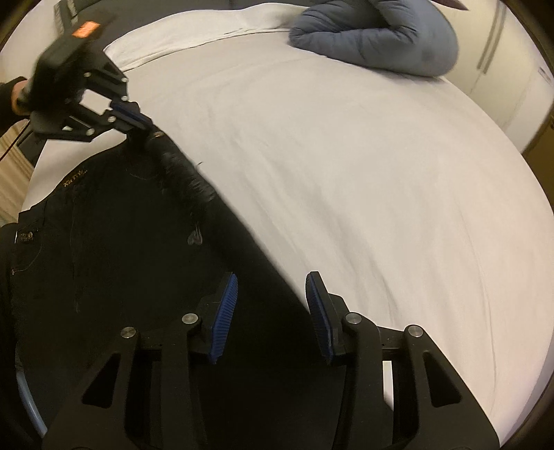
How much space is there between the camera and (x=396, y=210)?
0.243 metres

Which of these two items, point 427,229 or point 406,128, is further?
point 406,128

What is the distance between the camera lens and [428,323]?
177 mm

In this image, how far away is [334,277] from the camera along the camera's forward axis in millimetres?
209

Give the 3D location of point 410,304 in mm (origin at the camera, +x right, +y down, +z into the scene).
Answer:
(152, 81, 189)

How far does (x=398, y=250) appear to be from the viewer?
0.718 ft

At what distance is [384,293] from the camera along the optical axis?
197mm

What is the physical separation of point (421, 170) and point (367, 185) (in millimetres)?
123

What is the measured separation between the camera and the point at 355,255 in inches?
8.59

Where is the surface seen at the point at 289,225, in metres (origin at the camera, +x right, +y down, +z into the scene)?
(0.020, -0.007, 0.237)

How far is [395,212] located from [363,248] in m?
0.073

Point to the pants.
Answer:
(121, 242)

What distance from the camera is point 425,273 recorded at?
203 millimetres

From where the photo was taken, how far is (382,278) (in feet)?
0.671

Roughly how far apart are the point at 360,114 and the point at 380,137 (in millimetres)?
70

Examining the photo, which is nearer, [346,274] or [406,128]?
[346,274]

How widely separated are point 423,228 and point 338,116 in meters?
0.242
